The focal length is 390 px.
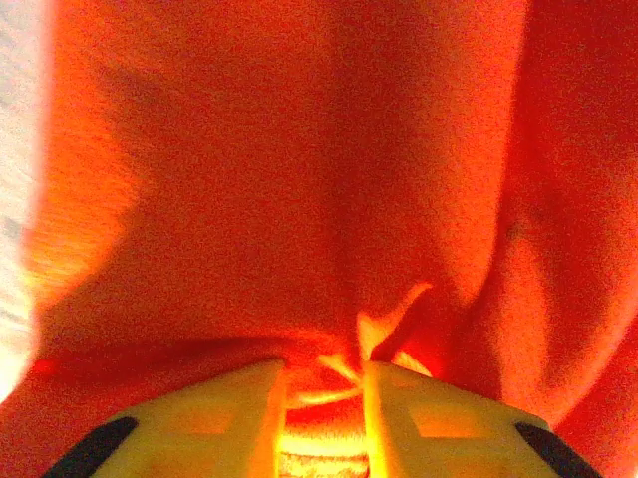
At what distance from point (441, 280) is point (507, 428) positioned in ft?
0.116

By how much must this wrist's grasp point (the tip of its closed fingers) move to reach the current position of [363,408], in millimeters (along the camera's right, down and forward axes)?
(10, 8, 3)

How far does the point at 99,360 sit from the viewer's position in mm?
80

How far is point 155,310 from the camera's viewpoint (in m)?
0.078

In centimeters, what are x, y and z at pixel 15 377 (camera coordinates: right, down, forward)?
(-6.2, 2.9, 7.9)

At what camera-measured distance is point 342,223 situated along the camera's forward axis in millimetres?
81

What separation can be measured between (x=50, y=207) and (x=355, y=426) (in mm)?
83

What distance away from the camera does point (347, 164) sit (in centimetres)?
7.8

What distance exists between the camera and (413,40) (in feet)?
0.241

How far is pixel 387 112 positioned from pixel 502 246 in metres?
0.043

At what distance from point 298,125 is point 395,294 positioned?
0.042 meters

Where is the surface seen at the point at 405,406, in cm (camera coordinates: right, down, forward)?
(1.5, 3.0, 6.8)

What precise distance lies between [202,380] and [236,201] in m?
0.040

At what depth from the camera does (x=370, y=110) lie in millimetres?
76

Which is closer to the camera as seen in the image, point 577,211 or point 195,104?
point 195,104

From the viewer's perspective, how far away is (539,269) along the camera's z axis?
9.4cm

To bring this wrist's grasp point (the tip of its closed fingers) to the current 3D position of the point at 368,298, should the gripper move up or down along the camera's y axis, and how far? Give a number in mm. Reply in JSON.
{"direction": "up", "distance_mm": 21}

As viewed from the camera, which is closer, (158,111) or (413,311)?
(158,111)

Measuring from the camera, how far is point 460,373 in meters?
0.095

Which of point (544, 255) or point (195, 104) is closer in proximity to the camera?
point (195, 104)

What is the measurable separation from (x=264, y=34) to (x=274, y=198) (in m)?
0.029

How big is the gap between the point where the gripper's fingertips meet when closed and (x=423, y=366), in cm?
2.5

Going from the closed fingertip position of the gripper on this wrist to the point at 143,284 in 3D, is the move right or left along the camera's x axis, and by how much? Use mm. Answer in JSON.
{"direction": "left", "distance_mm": 36}

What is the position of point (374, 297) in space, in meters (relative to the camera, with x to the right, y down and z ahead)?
(0.012, 0.013, 0.086)

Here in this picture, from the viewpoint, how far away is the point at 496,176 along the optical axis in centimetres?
8.7
